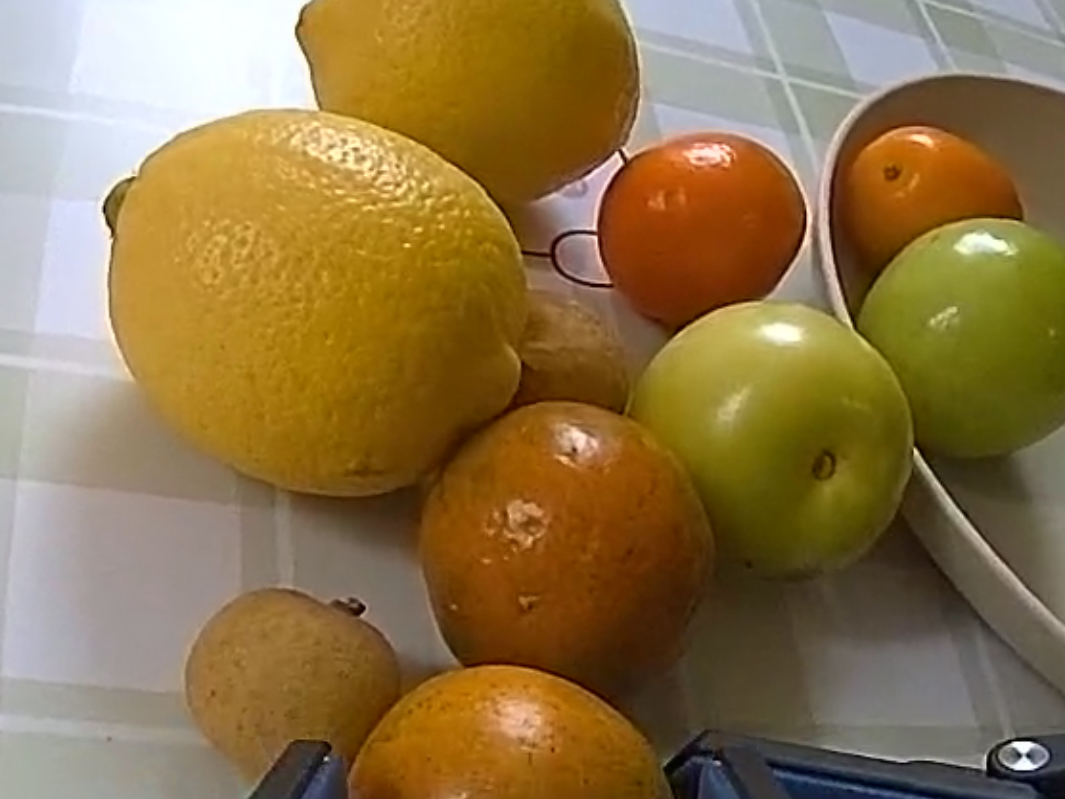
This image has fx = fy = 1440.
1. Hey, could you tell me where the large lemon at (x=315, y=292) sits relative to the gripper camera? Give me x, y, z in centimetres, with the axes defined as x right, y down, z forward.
[-2.7, -2.0, 19.3]
